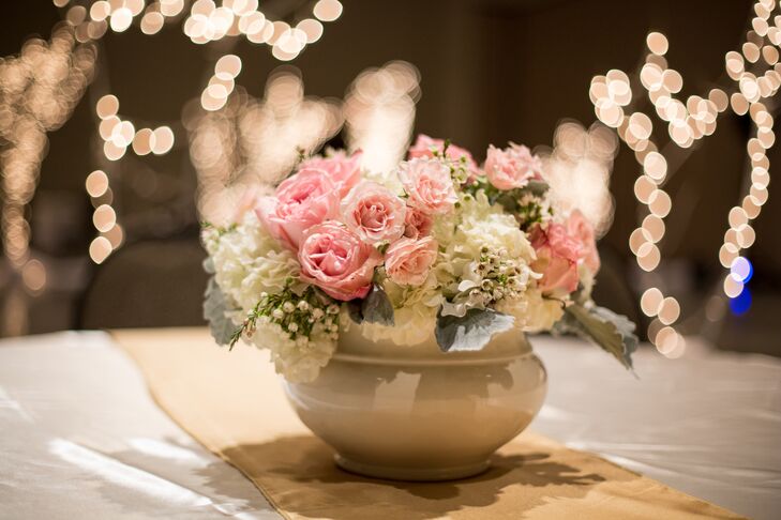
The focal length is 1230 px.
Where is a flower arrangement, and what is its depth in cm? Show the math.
Pixel: (405, 257)
Endpoints: (206, 266), (595, 250)
Apparent size = √((595 − 206)² + (266 − 250)²) = 389 px
Actual size ≈ 32.4 cm
Depth = focal length × actual size / apparent size = 1230 × 32.4 / 389 = 102.4 cm
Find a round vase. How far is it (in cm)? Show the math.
Pixel: (420, 406)
Endpoints: (298, 414), (544, 395)
Apparent size = √((544 − 298)² + (414 − 395)²) = 247 px
Actual size ≈ 21.1 cm
Depth = focal length × actual size / apparent size = 1230 × 21.1 / 247 = 105.1 cm
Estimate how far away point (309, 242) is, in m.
1.001
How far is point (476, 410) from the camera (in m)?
1.040
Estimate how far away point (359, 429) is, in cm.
104.6
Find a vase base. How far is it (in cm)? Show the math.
Pixel: (411, 471)
Endpoints: (336, 464), (486, 469)
Apparent size = √((486 − 336)² + (469 − 464)²) = 150 px
Actual size ≈ 13.2 cm
Depth = focal length × actual size / apparent size = 1230 × 13.2 / 150 = 108.2 cm
